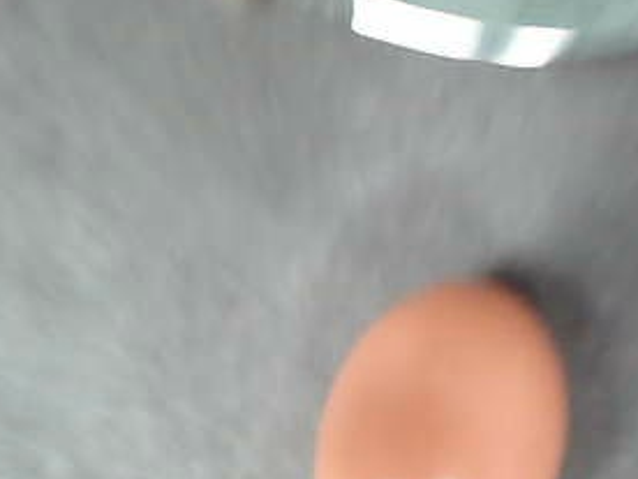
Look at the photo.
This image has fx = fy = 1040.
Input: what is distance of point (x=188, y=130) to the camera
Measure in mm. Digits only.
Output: 230
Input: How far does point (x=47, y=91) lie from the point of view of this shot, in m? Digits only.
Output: 0.239
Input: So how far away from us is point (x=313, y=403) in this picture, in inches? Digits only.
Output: 8.4
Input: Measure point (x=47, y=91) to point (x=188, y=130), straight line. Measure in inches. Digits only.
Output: 1.3
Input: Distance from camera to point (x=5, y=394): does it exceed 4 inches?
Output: Yes
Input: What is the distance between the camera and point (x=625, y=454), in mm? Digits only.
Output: 197
